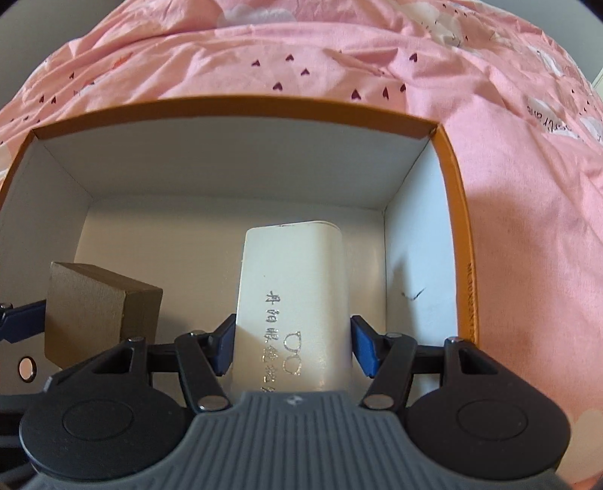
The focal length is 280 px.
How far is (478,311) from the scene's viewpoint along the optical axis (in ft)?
0.365

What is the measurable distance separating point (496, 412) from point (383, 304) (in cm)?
17.1

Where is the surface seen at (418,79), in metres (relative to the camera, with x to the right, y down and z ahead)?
(0.145, -0.207, 0.266)

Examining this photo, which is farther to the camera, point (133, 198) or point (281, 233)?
point (133, 198)

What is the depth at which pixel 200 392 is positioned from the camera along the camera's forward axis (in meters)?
0.060

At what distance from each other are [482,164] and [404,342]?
0.180 metres

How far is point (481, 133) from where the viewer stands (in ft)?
0.632

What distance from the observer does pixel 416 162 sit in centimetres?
17.2

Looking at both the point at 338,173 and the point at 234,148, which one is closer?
the point at 234,148

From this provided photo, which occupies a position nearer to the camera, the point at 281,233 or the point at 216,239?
the point at 281,233

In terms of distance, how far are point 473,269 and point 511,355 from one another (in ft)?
0.282

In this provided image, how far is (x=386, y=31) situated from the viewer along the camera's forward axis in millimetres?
280

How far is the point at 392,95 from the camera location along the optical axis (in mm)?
257

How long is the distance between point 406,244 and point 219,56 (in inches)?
11.27

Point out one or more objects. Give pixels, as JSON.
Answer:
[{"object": "white glasses case", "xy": [297, 294]}]

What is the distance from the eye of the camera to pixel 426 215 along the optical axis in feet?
0.548

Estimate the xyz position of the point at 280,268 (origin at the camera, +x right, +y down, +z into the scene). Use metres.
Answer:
(-0.007, 0.007, 0.128)

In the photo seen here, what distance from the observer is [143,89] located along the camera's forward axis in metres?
0.259
